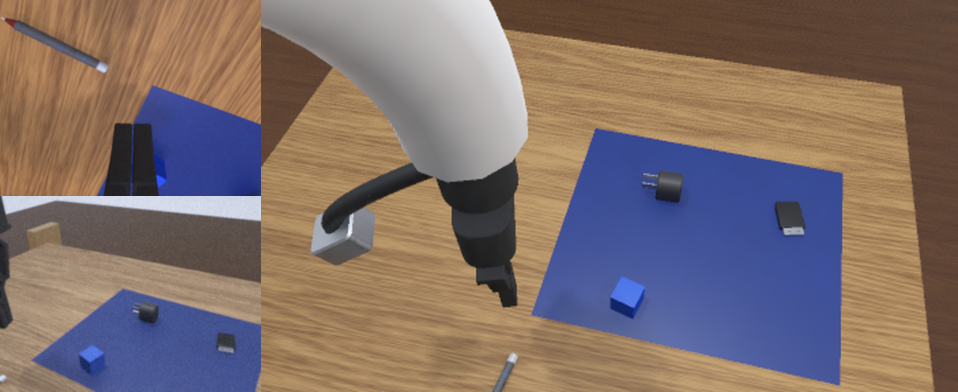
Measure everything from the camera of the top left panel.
distance from camera to the point at [1, 66]? Give it in millimetres. 213 mm.
Any idea how far the point at [52, 162] is from the pen @ [57, 44]? Give it in millimetres. 145 mm.
Say how far the point at [92, 111] is from the point at [33, 47]. Give it in millimetres. 82 mm.
Check whether the point at [92, 111] lies at a greater depth than the pen @ [57, 44]. Return a boolean. True
Find the depth of the point at [52, 162]. Give it in millimetres. 277 mm.
